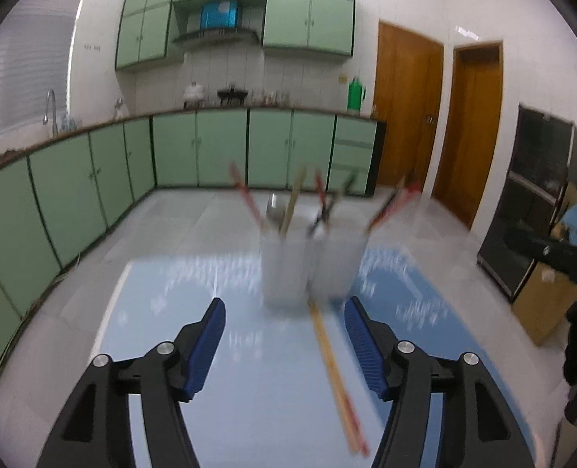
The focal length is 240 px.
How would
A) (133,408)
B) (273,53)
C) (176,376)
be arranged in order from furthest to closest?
1. (273,53)
2. (133,408)
3. (176,376)

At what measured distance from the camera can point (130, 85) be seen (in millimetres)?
1840

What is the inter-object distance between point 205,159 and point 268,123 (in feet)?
2.151

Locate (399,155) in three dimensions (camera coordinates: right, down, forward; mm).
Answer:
(1312, -935, 2492)

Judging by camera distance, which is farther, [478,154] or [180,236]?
[478,154]

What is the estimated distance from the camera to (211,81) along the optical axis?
2051 millimetres

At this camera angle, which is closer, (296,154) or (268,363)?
(268,363)

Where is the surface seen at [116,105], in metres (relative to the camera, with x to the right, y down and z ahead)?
(-1.701, -1.297, 1.640)

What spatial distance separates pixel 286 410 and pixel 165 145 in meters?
2.271

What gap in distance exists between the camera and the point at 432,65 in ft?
6.126

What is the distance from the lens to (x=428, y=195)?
264.3cm

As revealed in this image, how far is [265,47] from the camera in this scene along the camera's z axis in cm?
156.6

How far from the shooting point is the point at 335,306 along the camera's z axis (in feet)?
1.145

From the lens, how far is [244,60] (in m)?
1.951

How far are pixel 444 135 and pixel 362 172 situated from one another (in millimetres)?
1334

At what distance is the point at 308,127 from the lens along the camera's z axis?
185.4cm

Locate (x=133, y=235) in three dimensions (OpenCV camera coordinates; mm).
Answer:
(-1057, 8, 1372)

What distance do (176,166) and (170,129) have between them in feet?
1.181

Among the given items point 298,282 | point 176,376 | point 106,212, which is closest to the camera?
point 176,376

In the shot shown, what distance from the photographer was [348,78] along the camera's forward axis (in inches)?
81.12

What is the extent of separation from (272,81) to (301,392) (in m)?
2.570

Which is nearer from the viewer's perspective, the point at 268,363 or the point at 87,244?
the point at 268,363

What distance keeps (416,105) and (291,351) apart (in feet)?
9.549
